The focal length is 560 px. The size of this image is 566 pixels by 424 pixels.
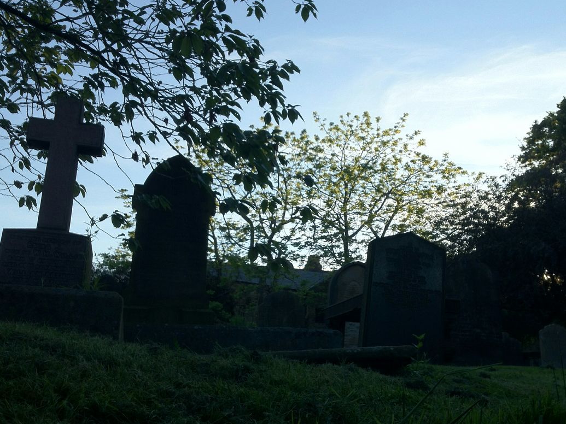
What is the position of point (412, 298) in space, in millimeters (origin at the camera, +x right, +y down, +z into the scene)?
(2406, 1609, 10360)

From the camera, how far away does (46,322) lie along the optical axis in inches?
214

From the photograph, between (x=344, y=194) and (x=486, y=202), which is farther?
(x=344, y=194)

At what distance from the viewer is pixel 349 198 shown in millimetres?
26929

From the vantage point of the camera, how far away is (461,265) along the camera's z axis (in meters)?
13.5

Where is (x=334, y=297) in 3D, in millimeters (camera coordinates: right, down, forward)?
(1421, 2363, 15499)

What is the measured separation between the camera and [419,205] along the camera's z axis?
26.9m

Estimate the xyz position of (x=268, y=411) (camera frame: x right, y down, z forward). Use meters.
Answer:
(-0.09, 1.17, 3.31)

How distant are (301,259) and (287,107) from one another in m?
21.2

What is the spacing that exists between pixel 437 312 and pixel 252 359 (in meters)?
6.54

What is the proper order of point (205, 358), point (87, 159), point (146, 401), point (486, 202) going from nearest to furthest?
point (146, 401)
point (205, 358)
point (87, 159)
point (486, 202)

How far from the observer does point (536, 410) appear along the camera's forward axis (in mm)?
2974

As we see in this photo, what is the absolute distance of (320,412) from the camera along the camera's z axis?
10.6ft

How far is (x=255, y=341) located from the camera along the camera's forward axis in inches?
261

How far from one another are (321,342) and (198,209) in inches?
103

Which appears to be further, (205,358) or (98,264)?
(98,264)

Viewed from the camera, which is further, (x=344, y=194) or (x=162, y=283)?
(x=344, y=194)

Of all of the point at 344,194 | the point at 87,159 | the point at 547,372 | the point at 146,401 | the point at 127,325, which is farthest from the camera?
the point at 344,194

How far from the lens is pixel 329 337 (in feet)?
23.3

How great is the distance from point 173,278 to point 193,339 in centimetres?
171

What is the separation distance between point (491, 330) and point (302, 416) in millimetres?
11048

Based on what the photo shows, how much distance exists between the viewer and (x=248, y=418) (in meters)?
3.17

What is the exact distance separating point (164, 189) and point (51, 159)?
152 cm
